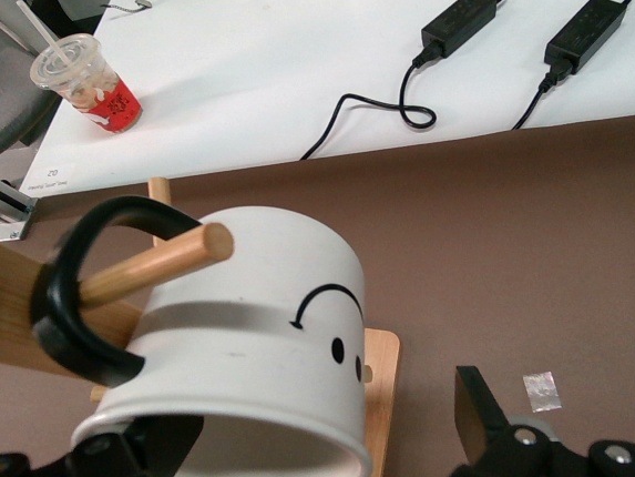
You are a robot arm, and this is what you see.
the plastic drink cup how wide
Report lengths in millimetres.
81 mm
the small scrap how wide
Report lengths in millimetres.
25 mm
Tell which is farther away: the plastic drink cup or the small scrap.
the plastic drink cup
